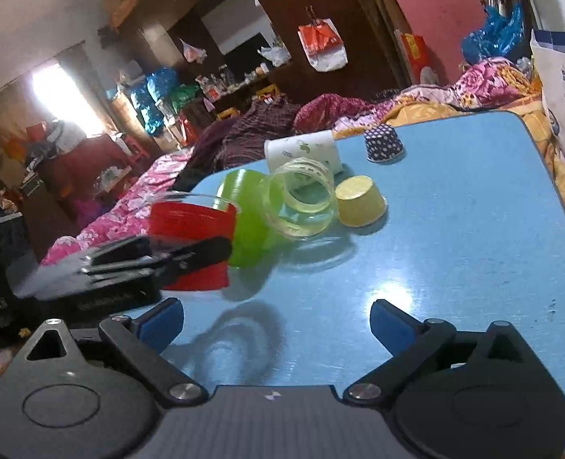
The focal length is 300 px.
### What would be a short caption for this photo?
Gripper with cups on a blue table

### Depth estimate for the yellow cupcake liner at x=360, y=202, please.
26.6 centimeters

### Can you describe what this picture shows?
A black gripper reaches over a blue tabletop holding a red cup in a clear one, with green, clear and white cups and small cupcake liners nearby, and patterned cloth and plastic bags in the background.

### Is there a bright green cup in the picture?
Yes, there is.

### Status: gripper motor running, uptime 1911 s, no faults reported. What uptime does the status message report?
1911 s

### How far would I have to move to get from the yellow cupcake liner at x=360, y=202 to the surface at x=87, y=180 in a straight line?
329.7 centimeters

